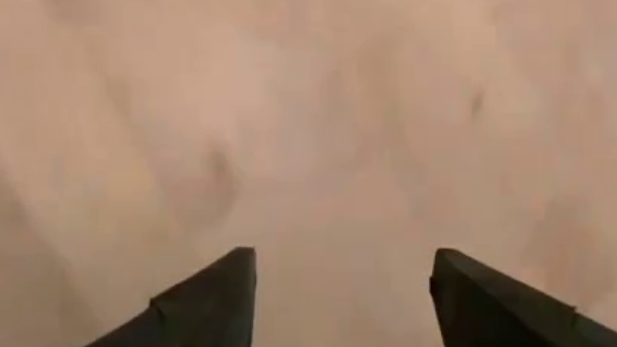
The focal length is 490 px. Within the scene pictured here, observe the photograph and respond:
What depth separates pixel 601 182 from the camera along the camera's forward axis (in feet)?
0.86

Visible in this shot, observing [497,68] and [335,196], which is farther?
[497,68]

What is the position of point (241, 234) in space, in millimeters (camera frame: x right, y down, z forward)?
(-28, 25, 206)

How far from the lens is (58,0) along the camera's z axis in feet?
0.62

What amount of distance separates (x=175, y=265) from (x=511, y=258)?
0.16 meters

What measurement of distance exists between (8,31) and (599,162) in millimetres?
285

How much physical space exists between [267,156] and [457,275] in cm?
13.0

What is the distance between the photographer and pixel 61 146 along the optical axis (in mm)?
188

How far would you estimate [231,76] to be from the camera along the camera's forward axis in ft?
0.68

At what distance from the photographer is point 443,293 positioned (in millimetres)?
100

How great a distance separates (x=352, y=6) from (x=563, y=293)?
17.8cm

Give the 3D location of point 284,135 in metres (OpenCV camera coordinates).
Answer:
(-0.011, -0.016, 0.214)

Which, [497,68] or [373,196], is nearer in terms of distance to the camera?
[373,196]

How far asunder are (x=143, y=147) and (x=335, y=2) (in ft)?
0.35

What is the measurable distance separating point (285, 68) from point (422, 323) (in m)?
0.13

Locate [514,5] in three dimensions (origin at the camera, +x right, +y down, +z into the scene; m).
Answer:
(0.106, -0.086, 0.253)

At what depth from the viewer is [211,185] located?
0.20 metres

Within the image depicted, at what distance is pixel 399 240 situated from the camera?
22.6 centimetres

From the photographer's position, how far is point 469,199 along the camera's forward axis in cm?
23.8

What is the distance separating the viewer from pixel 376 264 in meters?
0.22

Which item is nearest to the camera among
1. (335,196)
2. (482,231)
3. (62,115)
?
(62,115)

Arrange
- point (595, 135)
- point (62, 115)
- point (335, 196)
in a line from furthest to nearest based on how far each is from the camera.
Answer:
1. point (595, 135)
2. point (335, 196)
3. point (62, 115)

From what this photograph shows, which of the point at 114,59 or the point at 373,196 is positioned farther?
the point at 373,196
